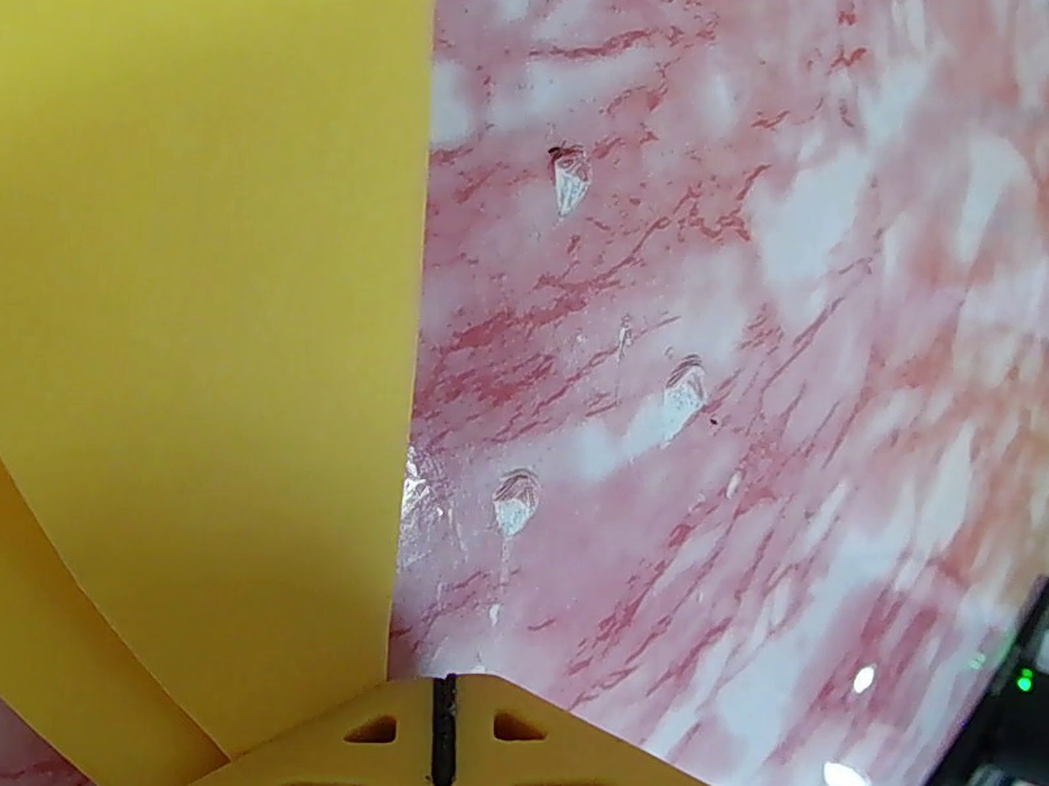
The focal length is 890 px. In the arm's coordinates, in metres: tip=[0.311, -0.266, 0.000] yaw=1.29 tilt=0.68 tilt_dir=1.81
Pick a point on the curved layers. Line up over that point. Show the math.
Curved layers: pixel (146, 125)
Spot straight below the gripper: (390, 685)
Error right in the picture ~ -0.026 m
Error up in the picture ~ 0.060 m
Picture right, in the arm's axes = (cos(yaw), sin(yaw)) = (cos(1.29), sin(1.29)) = (0.277, 0.961)
Picture up, in the arm's axes = (-sin(yaw), cos(yaw)) = (-0.961, 0.277)
Move = error right * picture right + error up * picture up = -0.026 * (0.277, 0.961) + 0.060 * (-0.961, 0.277) = (-0.065, -0.008) m
Goal = tip + move = (0.311, -0.266) + (-0.065, -0.008) = (0.246, -0.274) m
Length of the move = sqrt((-0.065)**2 + (-0.008)**2) = 0.065 m
Lined up before the move (within 0.02 m)? 0.065 >= 0.02, so no
